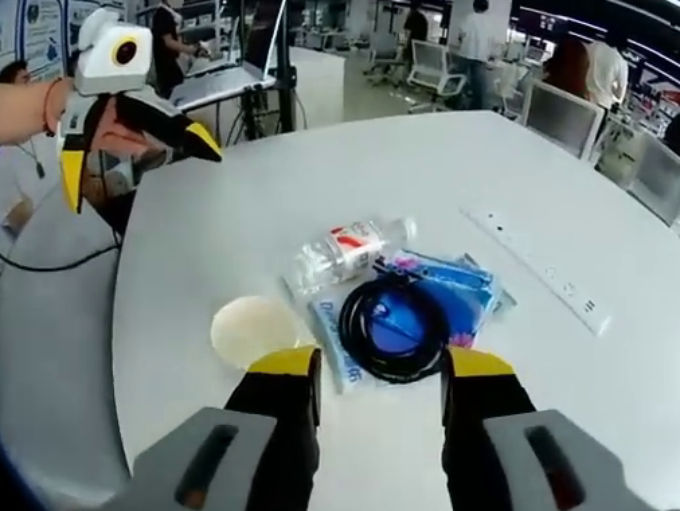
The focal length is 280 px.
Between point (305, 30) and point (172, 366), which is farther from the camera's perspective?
point (305, 30)

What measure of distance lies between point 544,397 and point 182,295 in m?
0.444

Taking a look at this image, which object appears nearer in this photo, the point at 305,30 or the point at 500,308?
the point at 500,308

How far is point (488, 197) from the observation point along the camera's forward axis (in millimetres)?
468

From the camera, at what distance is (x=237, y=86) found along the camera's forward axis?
1.682ft

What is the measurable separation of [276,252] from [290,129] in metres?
0.555

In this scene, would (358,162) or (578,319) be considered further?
(358,162)

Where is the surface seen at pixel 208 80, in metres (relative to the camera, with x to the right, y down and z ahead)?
(-0.386, -0.471, 0.623)

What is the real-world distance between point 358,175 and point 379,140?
0.176m

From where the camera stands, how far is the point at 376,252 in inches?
12.83

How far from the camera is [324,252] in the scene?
0.317 m

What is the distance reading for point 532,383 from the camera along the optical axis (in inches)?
9.11

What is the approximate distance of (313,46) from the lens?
14.450 ft

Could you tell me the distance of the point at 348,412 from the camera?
0.778 ft

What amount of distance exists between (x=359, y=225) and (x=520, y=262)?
24.4 cm

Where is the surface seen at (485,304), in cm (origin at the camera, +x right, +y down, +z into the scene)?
(14.3, 5.3, 25.5)

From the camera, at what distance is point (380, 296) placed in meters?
0.292

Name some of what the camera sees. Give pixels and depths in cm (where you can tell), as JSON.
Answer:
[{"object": "plastic bottle", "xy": [339, 250], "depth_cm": 31.2}, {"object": "cable packet", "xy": [401, 316]}]
